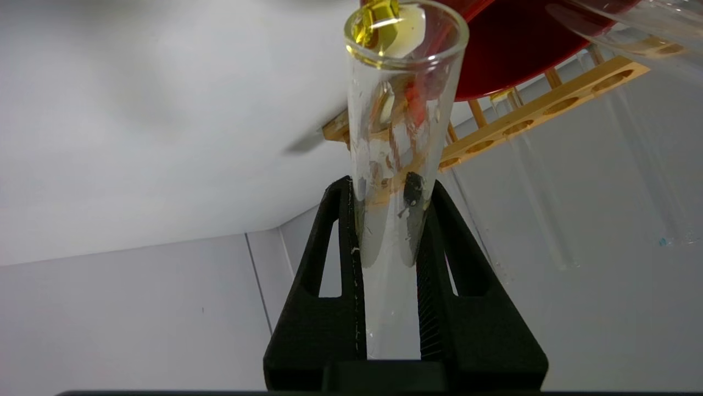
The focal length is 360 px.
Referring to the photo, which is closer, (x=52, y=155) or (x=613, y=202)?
(x=52, y=155)

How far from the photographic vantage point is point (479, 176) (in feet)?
1.573

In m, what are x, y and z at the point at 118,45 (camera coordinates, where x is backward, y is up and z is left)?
(-0.181, 0.080, 0.121)

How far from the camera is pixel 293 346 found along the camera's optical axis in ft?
0.259

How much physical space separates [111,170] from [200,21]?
0.605ft

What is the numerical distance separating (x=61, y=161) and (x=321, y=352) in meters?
0.286

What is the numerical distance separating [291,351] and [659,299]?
443mm

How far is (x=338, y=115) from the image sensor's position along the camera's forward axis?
13.57 inches

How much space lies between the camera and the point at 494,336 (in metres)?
0.079

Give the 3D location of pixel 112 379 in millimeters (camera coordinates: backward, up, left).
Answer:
(-494, -247, 337)

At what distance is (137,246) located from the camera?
0.566 metres

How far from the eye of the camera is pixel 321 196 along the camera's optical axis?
25.31 inches

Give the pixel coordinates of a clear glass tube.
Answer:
(398,137)

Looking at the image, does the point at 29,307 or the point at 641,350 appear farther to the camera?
the point at 29,307

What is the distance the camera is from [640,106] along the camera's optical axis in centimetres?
36.7

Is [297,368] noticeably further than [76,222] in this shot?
No

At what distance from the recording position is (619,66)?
0.200 m

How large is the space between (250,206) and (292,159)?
6.75 inches
